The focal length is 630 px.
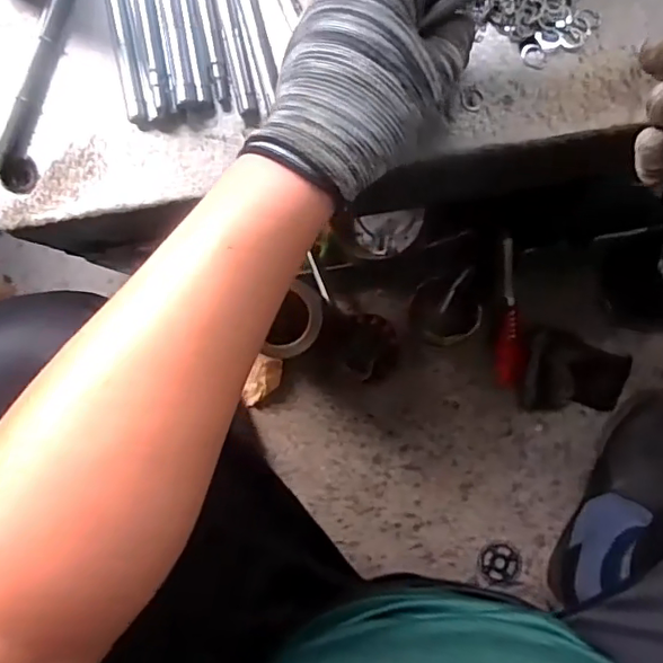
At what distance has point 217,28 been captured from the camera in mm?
369

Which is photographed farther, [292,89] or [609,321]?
[609,321]

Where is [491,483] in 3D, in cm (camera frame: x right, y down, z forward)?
(19.6, 18.2, 79.0)

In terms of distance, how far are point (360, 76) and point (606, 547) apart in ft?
1.941

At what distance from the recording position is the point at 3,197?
1.264 feet

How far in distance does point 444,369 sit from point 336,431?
15.8cm

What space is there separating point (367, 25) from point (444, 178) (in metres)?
0.517

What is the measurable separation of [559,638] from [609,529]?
33.5 centimetres

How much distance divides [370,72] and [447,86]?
0.049 metres

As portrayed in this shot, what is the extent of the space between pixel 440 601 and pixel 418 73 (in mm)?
323

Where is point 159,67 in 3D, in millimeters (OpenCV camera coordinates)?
(-102, -158, 362)

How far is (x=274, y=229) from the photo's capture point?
0.289 m

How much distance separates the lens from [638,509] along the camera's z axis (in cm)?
67.7

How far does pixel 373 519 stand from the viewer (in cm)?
80.2

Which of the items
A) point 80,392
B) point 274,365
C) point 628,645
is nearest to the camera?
point 80,392

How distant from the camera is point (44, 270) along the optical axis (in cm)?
83.0

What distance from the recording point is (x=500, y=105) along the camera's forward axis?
1.200ft

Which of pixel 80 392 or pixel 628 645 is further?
pixel 628 645

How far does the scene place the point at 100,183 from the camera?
15.16 inches

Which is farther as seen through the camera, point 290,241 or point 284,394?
point 284,394

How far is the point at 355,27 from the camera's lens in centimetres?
27.9

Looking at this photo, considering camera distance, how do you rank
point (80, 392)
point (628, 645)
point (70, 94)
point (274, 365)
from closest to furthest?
point (80, 392)
point (70, 94)
point (628, 645)
point (274, 365)

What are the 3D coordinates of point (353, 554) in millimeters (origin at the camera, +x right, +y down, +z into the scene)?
(28, 267, 804)
